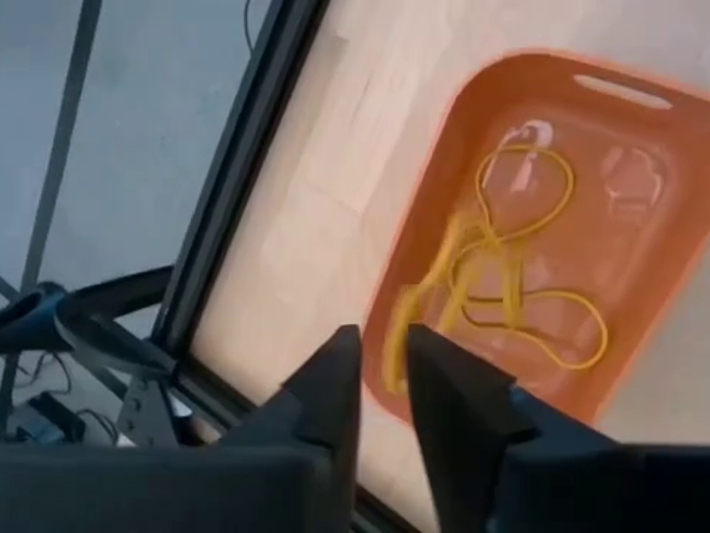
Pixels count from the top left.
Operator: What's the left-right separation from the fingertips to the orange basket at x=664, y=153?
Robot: 12.1cm right or so.
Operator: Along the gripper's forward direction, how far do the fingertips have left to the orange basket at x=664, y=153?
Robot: 10.3cm or so.
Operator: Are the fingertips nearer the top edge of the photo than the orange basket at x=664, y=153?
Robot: No.
